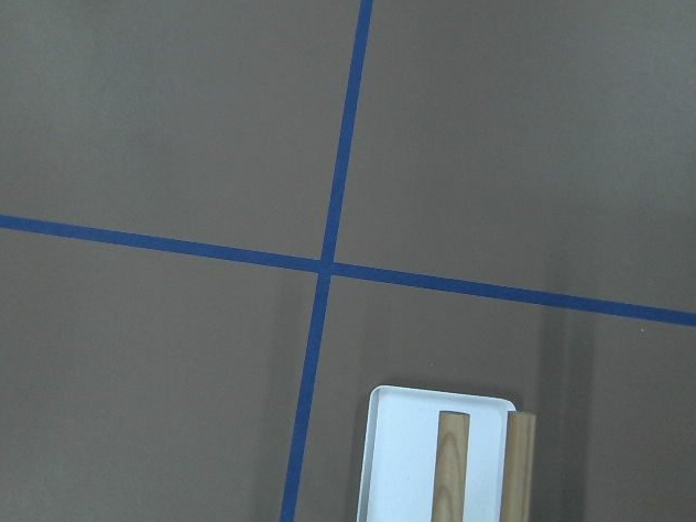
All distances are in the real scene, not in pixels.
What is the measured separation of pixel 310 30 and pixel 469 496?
38.2cm

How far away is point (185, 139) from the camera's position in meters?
0.409

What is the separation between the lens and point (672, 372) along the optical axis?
38.0cm

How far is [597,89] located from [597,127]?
3.2 centimetres

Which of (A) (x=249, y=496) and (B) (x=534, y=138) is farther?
(B) (x=534, y=138)

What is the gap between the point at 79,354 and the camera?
38.2 cm

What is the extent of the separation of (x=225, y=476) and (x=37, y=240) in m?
0.230

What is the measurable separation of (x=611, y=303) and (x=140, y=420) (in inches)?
14.26

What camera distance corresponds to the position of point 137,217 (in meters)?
0.398

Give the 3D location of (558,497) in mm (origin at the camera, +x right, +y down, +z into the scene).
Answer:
(152, 170, 366)

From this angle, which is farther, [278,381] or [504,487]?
[278,381]

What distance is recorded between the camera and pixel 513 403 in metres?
0.377

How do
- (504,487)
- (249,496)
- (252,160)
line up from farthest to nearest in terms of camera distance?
(252,160) → (249,496) → (504,487)

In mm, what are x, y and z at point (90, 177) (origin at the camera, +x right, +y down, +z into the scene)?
(-202, -65, 404)

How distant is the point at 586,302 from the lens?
0.389 m

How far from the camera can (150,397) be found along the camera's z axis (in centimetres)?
37.7

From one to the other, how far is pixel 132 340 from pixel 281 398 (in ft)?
0.392

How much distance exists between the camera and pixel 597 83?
417mm

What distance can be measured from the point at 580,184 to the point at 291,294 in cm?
24.3

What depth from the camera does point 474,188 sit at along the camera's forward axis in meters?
0.402

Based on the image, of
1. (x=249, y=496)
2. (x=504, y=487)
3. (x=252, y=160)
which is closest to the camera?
(x=504, y=487)

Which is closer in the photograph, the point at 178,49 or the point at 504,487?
the point at 504,487

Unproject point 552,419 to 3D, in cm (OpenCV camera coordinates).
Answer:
(15.0, 11.6, 37.5)
